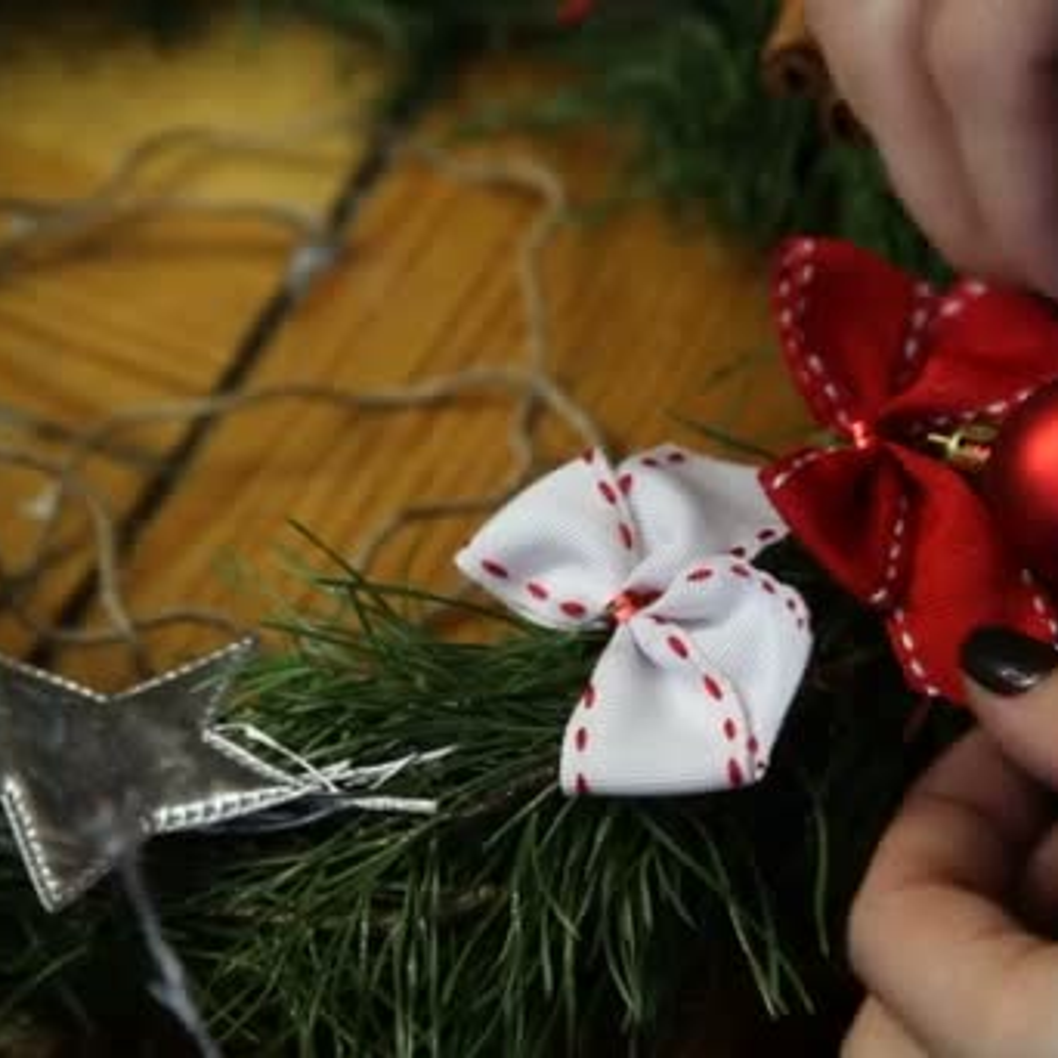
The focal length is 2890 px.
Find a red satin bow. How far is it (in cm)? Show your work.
Pixel: (886, 425)
Edge pixels: (873, 258), (948, 697)
Size in the image = sqrt((948 - 873)^2 + (697 - 258)^2) = 445 px
True size ≈ 8.1 cm
Distance from the camera = focal length * true size / size in the image = 2890 * 8.1 / 445 = 52.6 cm
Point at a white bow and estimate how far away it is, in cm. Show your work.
Pixel: (660, 614)
Edge pixels: (586, 456), (734, 784)
Size in the image = sqrt((734 - 586)^2 + (784 - 456)^2) = 360 px
True size ≈ 6.4 cm
Distance from the camera = focal length * true size / size in the image = 2890 * 6.4 / 360 = 51.4 cm
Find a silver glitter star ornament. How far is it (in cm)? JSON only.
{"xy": [91, 765], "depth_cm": 51.6}
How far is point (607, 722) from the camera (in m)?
0.501
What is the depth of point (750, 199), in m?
0.641
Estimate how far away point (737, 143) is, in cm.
64.8
